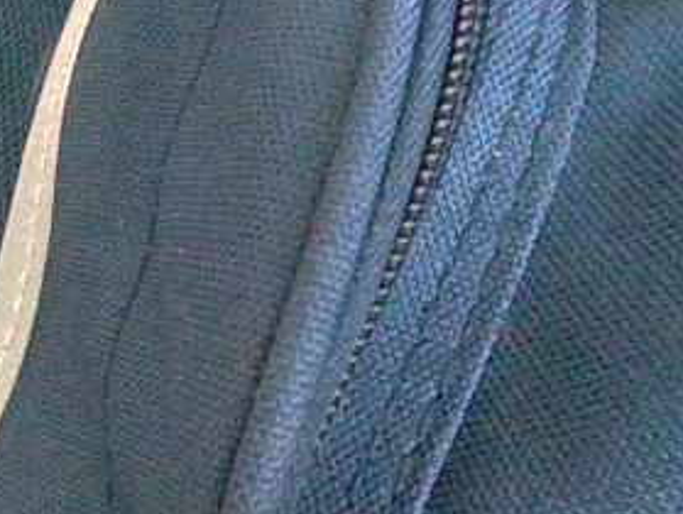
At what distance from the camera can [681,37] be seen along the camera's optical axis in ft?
0.378

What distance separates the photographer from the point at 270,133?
0.097 metres

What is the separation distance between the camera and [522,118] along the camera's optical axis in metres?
0.102

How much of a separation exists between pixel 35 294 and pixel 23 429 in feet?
0.059

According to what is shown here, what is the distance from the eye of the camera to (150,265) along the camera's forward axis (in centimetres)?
10.7

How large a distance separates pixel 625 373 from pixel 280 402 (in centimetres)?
3.9

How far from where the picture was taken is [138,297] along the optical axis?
10.8cm

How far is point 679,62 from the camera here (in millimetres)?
114

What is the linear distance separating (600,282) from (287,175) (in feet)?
0.118

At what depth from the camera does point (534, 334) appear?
10.6 cm

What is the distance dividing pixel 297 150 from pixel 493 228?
2.1 centimetres

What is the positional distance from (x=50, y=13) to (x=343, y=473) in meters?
0.081

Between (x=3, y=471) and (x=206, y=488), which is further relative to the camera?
(x=3, y=471)

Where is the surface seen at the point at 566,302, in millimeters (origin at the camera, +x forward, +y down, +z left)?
(106, 5, -23)

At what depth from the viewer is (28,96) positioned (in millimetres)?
132

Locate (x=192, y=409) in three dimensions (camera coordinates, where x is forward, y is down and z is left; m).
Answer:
(0.094, 0.015, 0.015)

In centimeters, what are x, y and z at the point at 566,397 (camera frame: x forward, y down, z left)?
(10.2, 1.5, -2.3)

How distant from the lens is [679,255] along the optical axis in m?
0.105

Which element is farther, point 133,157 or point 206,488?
point 133,157

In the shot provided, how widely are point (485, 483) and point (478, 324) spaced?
0.054 feet
